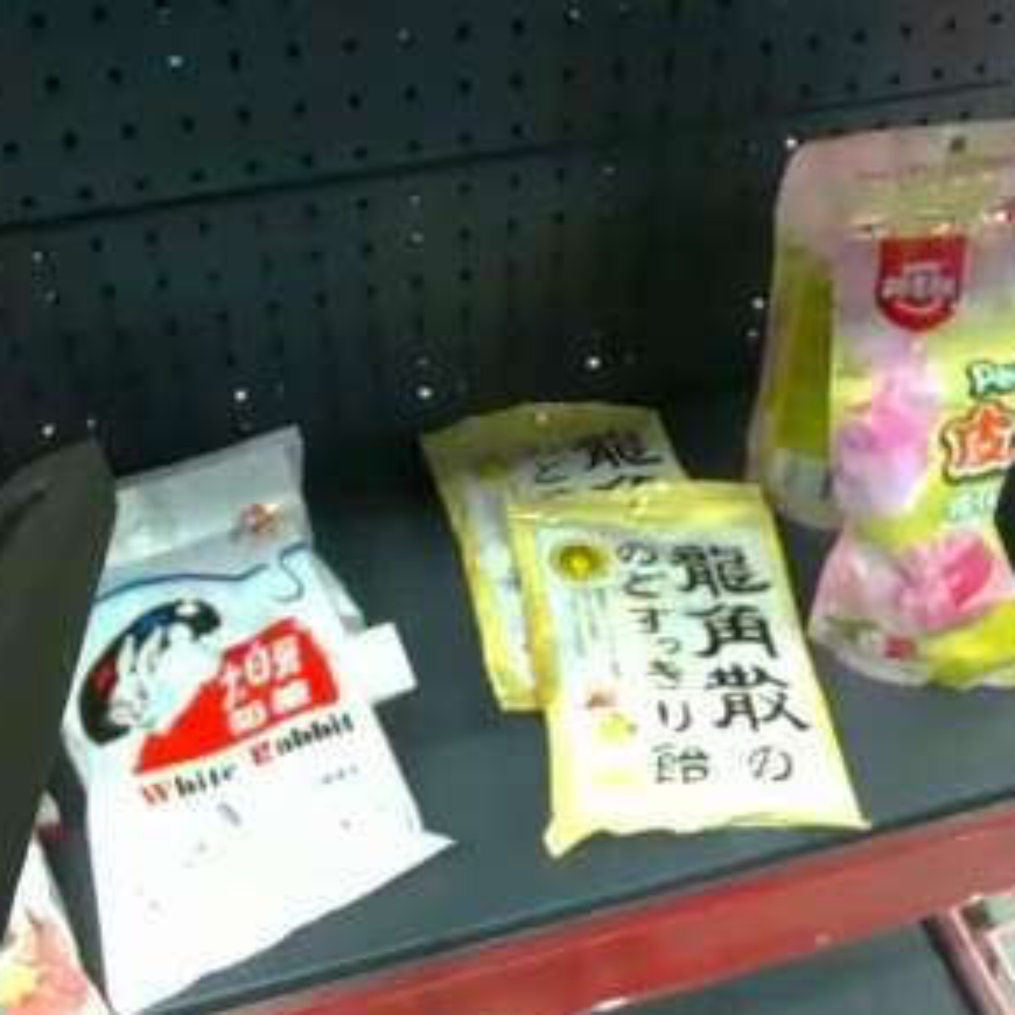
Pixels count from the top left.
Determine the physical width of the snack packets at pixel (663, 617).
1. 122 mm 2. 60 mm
1

